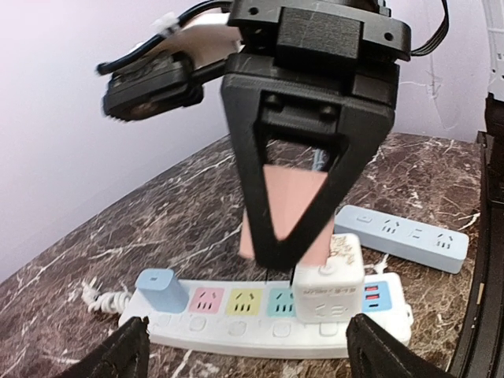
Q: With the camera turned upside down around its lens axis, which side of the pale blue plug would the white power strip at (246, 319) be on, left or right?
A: left
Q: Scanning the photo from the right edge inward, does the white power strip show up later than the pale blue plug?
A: no
